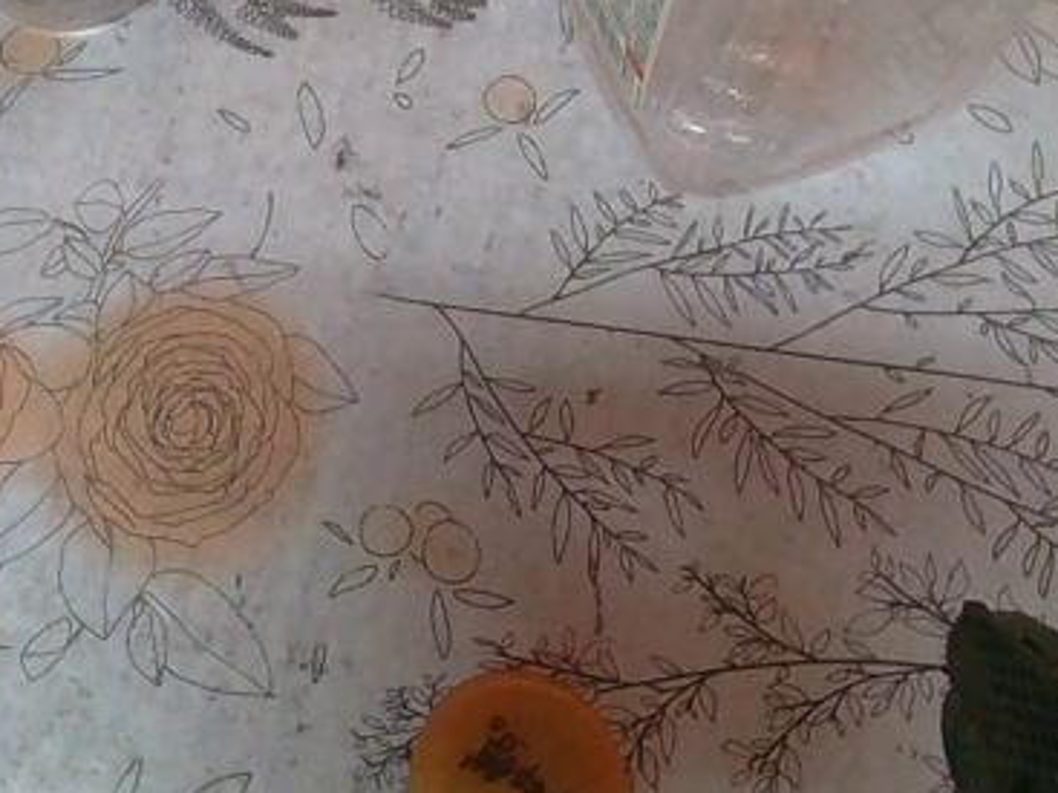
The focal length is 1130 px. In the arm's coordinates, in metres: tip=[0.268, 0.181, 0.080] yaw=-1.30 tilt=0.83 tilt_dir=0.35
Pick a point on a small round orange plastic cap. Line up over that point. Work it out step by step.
Small round orange plastic cap: at (520, 782)
Spot straight below the gripper: (452, 698)
Error right in the image ≈ 0.009 m
Error up in the image ≈ -0.011 m
Image right, in the arm's axes = (cos(yaw), sin(yaw)) = (cos(-1.30), sin(-1.30)) = (0.267, -0.964)
Image up, in the arm's axes = (-sin(yaw), cos(yaw)) = (0.964, 0.267)
Move = error right · image right + error up · image up = 0.009 · (0.267, -0.964) + (-0.011) · (0.964, 0.267) = (-0.008, -0.012) m
Goal = tip + move = (0.268, 0.181) + (-0.008, -0.012) = (0.260, 0.169) m
Distance to move = √((-0.008)² + (-0.012)²) = 0.014 m
Lined up to begin with (within 0.02 m)? 0.014 < 0.02, so yes
